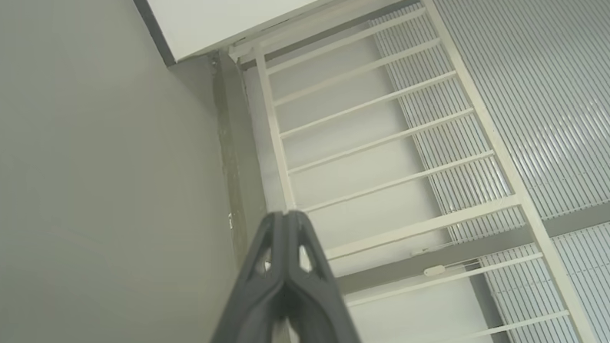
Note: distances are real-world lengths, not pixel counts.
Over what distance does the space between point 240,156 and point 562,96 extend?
50.75 inches

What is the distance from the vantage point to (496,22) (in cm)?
161.9

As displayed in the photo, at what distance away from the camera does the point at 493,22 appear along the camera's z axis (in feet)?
5.323

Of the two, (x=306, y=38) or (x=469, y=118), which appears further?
(x=306, y=38)

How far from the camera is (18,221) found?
636mm

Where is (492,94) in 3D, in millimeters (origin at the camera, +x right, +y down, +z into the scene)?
(756, -306, 1521)

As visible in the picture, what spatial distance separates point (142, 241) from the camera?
0.932 meters

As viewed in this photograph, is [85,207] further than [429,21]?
No

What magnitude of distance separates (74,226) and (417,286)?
1.070 meters

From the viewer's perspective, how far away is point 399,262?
1.339m

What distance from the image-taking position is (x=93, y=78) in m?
0.960

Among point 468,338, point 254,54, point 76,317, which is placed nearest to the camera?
point 76,317

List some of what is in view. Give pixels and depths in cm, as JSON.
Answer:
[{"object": "white ladder-like rack", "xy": [389, 138], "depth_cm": 145.0}]

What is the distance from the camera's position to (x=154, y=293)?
0.912 meters

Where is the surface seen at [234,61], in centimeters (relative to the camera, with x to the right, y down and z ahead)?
(-32.8, -51.5, 177.8)

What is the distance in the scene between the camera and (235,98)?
166.2 centimetres

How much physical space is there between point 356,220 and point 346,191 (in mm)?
115

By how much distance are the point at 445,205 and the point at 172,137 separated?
0.979 metres
